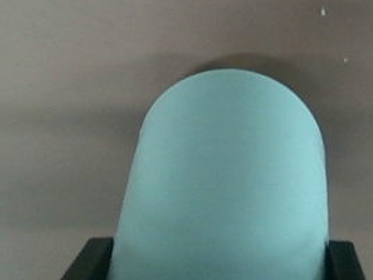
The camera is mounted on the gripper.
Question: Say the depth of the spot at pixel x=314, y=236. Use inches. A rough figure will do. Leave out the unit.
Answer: 6

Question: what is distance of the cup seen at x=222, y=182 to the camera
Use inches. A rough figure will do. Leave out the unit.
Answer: 6

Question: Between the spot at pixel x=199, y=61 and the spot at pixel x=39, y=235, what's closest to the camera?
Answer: spot at pixel x=199, y=61

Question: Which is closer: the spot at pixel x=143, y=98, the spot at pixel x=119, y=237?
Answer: spot at pixel x=119, y=237

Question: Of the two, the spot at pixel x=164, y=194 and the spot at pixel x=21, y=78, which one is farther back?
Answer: spot at pixel x=21, y=78

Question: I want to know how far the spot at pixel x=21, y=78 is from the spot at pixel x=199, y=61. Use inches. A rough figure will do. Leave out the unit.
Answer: 3

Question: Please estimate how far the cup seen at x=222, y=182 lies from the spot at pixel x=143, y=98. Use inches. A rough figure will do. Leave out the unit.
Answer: 3

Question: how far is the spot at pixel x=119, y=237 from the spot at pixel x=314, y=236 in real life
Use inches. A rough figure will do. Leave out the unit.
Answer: 2

